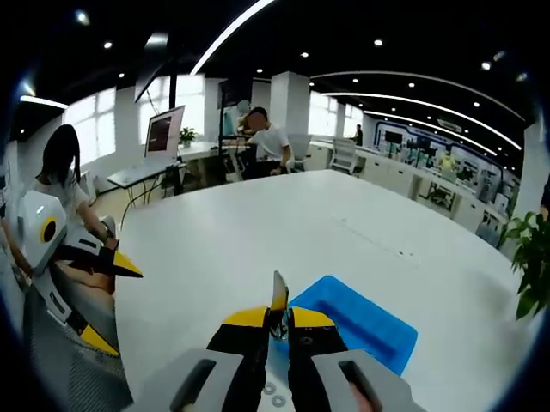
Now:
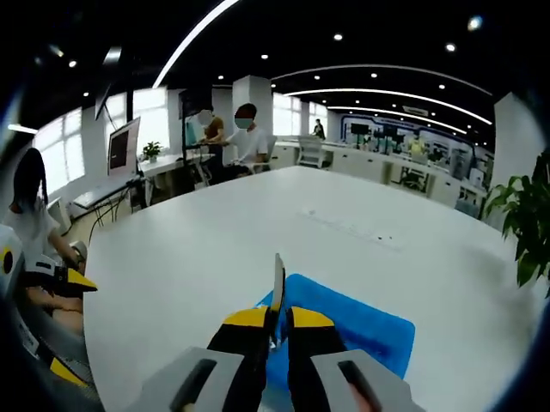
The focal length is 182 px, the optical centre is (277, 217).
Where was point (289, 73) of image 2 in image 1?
[328, 73]
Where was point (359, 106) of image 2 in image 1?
[395, 113]
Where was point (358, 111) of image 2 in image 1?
[393, 118]
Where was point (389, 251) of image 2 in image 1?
[407, 266]
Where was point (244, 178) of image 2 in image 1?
[277, 177]
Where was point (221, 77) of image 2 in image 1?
[260, 70]
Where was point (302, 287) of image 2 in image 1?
[333, 287]
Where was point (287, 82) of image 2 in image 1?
[325, 82]
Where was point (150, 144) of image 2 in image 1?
[185, 129]
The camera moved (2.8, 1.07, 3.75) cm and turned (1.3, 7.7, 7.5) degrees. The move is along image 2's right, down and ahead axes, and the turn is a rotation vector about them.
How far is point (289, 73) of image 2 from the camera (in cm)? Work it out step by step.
Match in image 1: (328, 73)
Lens distortion: too large to triangulate
Estimated depth ≈ 293.2 cm
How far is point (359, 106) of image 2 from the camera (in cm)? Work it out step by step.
Match in image 1: (395, 113)
Lens distortion: too large to triangulate
Estimated depth ≈ 443.1 cm
